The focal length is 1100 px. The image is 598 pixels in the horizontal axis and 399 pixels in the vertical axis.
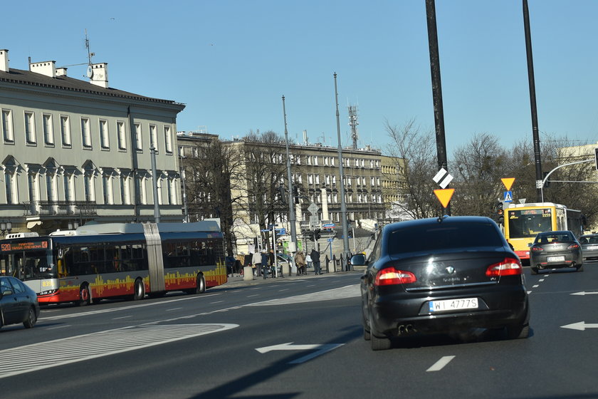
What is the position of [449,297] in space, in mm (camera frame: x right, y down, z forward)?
(1743, 1133, 12703)

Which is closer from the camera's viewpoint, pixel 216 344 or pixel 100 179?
pixel 216 344

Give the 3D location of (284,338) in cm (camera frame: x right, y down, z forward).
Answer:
(-23, 216, 1711)

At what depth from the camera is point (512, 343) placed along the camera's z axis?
13469 mm

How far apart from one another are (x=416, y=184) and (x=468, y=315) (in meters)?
57.2

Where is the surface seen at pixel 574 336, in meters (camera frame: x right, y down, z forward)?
(3.54, 1.76, 14.07)

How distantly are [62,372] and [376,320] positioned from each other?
13.3ft

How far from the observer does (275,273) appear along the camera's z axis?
6875 centimetres

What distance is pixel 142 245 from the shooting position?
45969mm

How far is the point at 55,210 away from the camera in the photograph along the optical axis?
234 feet

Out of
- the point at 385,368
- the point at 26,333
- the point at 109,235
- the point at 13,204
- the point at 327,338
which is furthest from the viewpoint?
the point at 13,204

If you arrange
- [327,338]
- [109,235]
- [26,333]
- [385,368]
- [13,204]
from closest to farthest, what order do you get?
[385,368] → [327,338] → [26,333] → [109,235] → [13,204]

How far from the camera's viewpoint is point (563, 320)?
16.7 metres

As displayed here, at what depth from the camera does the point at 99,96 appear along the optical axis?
78.0 m

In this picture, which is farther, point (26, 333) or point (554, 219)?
point (554, 219)

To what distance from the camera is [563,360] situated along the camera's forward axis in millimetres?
11516

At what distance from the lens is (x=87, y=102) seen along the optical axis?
77.7 metres

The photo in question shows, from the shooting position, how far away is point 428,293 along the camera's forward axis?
1270 cm

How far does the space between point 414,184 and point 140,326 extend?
1855 inches

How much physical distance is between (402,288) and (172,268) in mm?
35722

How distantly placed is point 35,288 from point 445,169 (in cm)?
2209

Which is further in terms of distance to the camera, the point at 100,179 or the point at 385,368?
the point at 100,179

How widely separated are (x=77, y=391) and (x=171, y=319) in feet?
46.5
